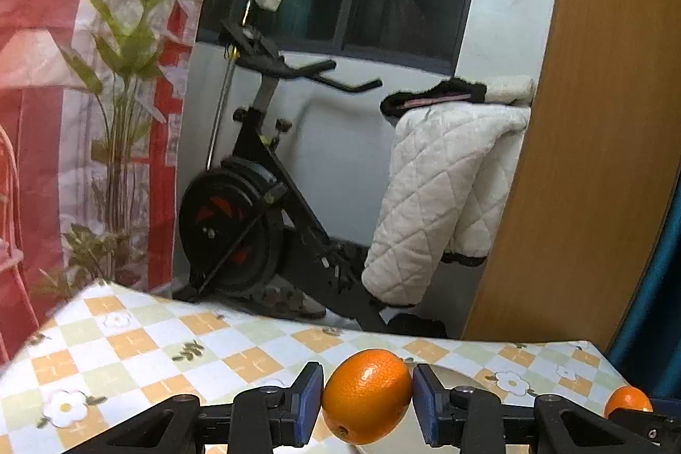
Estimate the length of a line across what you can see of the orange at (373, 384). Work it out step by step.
Physical span ≈ 4.0 cm
Edges: (339, 437), (394, 354)
Span in pixels = sqrt((394 - 339)^2 + (437 - 354)^2) = 100 px
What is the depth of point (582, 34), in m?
0.52
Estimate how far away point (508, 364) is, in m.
0.56
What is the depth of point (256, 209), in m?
1.21
